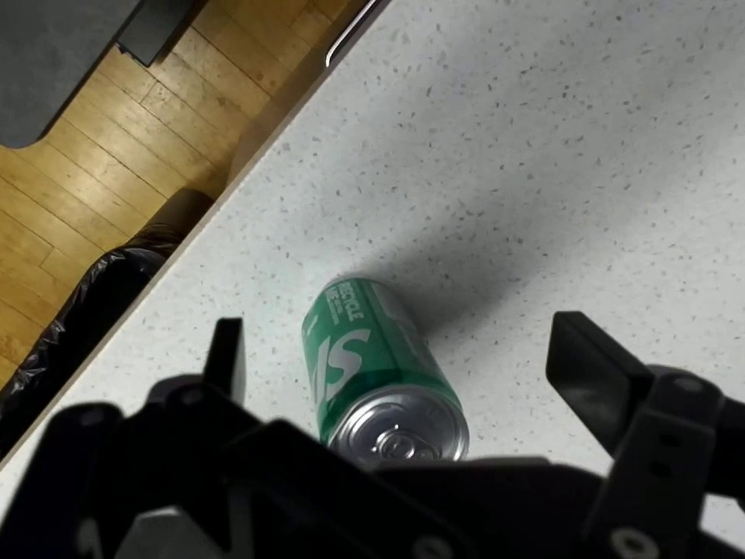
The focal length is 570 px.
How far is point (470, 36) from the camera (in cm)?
25.7
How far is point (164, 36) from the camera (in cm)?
95.7
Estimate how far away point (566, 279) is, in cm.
30.4
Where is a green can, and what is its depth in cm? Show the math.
Position in the image: (370, 341)
Opposite edges: (310, 386), (436, 361)
Apparent span = √((436 - 310)² + (386 - 361)²) = 128 px
Actual span ≈ 5.3 cm
Distance from the camera = focal length × actual span / apparent span = 570 × 5.3 / 128 = 23.6 cm
